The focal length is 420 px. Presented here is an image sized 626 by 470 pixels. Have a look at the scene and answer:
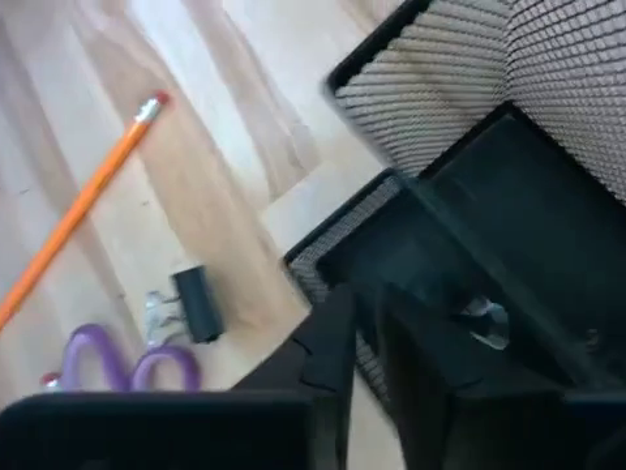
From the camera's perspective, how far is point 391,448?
16.9 cm

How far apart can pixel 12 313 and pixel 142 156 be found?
12.7cm

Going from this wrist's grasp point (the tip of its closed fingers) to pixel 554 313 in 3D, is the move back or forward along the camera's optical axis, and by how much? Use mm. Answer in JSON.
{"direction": "forward", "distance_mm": 42}

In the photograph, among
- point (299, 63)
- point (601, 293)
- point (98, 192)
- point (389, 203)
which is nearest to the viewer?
point (601, 293)

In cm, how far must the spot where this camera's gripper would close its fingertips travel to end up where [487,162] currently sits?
9.2

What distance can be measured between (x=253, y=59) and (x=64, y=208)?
0.473ft

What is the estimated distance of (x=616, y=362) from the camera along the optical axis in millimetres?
141

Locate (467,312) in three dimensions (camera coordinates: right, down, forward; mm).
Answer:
(59, 29, 158)

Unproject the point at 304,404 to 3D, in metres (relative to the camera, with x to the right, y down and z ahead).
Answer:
(-0.001, 0.014, 0.035)

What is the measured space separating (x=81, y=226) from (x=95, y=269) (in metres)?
0.03

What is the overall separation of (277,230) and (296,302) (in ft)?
0.12

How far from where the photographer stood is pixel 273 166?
21.0cm

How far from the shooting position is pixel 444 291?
164mm

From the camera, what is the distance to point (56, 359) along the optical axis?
0.24 metres

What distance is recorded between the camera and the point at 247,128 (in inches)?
8.63

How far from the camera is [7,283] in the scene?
268mm

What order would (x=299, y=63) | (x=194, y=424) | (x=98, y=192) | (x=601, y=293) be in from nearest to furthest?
(x=194, y=424) < (x=601, y=293) < (x=299, y=63) < (x=98, y=192)

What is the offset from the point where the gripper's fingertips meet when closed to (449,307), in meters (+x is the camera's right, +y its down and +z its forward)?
(0.037, 0.010, 0.053)

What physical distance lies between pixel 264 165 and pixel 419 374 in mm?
158

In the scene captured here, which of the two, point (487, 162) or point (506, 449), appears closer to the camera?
point (506, 449)

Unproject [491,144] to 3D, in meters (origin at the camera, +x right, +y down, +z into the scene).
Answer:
(0.072, -0.037, 0.166)

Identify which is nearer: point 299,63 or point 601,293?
point 601,293

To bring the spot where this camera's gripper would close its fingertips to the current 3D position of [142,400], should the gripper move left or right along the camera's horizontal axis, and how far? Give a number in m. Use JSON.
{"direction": "left", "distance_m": 0.030}

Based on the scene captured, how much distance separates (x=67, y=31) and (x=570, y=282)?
0.32m

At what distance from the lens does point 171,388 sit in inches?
8.32

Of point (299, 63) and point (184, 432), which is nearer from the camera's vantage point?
point (184, 432)

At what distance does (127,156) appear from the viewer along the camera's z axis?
0.808ft
